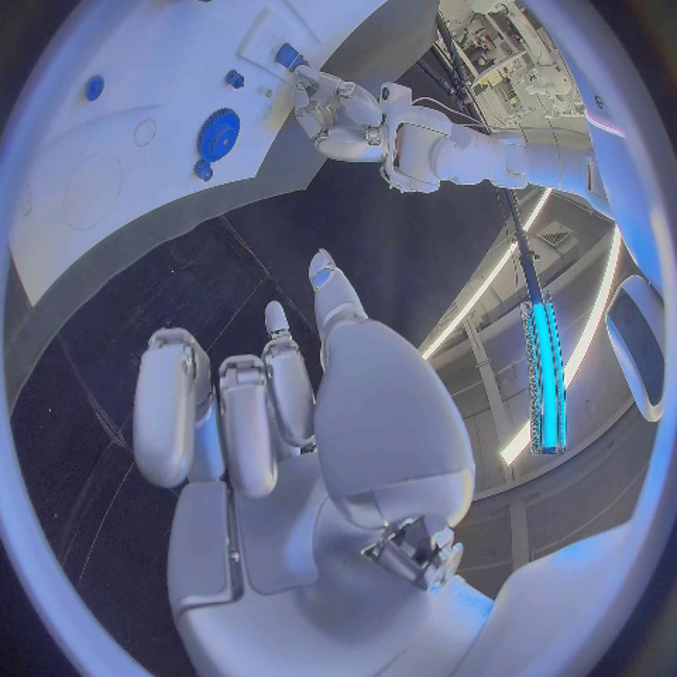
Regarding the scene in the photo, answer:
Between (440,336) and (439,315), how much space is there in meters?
1.215

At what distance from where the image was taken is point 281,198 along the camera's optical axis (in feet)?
2.639

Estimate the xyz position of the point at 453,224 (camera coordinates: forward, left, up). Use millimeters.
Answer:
(1005, -780, 584)

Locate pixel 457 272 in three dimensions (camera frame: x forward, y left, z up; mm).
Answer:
(1151, -885, 369)

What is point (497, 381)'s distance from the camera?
2.037 meters

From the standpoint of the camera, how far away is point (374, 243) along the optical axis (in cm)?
100.0

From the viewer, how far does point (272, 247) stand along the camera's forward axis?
91.1 cm

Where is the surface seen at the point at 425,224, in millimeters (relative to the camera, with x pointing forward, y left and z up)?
(987, -554, 541)

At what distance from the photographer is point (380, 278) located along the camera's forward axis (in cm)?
110.0

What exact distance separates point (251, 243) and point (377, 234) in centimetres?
66.9

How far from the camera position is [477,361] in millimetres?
2033

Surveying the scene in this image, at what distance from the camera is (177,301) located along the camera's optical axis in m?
0.581

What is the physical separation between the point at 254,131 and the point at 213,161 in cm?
8.9

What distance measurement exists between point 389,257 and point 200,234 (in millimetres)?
988

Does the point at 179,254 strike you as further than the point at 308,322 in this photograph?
No

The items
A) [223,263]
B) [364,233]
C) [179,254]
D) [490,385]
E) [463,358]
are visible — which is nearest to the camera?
[179,254]

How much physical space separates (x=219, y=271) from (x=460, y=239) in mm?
1427

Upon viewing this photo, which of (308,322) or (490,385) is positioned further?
(490,385)

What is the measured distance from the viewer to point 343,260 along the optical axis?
3.335 ft

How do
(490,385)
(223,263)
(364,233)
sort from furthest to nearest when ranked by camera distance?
(490,385) → (364,233) → (223,263)

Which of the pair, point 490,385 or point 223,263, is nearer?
point 223,263

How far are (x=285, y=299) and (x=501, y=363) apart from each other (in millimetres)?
2839

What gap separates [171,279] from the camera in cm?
56.8
